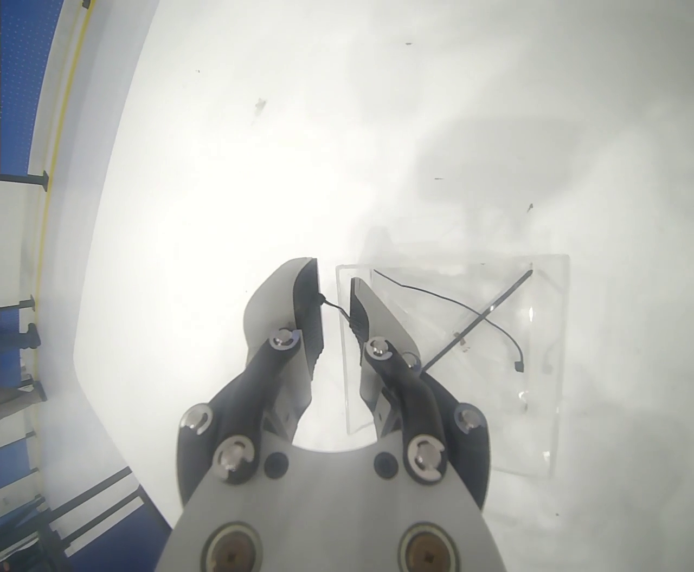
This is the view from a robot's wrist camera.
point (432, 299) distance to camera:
14.9 cm
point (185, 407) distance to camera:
27.8 cm
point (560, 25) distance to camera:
10.5 cm
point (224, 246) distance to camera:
21.9 cm
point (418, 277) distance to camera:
15.1 cm
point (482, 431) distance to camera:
6.7 cm
